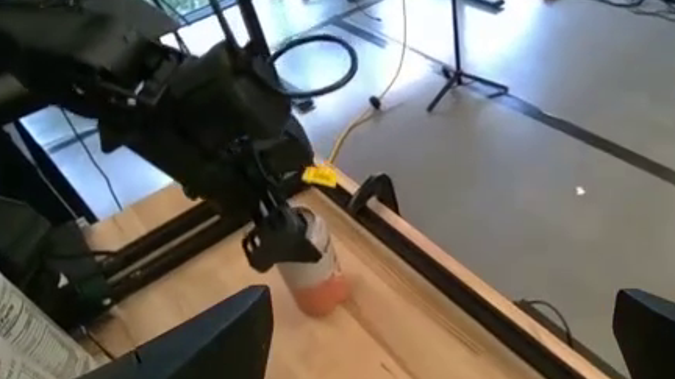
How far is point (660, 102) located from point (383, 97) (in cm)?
128.2

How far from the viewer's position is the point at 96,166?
2.531m

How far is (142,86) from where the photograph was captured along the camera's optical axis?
410mm

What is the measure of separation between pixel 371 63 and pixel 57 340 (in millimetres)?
2699

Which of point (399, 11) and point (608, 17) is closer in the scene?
point (608, 17)

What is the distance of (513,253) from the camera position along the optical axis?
1.660m

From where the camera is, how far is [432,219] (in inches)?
73.85

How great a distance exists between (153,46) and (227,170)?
0.112 metres

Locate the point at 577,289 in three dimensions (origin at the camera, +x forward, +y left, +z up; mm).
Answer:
(1491, -752, -312)

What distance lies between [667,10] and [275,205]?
3.043 meters

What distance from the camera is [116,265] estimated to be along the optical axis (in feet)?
2.347

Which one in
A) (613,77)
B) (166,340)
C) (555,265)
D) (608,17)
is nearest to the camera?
(166,340)

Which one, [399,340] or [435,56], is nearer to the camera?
[399,340]

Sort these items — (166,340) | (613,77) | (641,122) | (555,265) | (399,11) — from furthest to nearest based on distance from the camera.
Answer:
(399,11) → (613,77) → (641,122) → (555,265) → (166,340)

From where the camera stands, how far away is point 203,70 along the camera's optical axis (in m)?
0.390

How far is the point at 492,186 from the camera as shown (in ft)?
6.337

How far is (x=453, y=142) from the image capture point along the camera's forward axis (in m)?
2.191

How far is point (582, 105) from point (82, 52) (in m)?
2.225

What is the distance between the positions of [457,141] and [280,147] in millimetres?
1830

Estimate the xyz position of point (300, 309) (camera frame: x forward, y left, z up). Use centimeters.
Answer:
(59.3, 4.0, -14.0)

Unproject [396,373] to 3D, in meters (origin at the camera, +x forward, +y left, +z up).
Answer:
(0.514, -0.061, -0.192)

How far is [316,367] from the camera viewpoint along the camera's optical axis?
21.38 inches
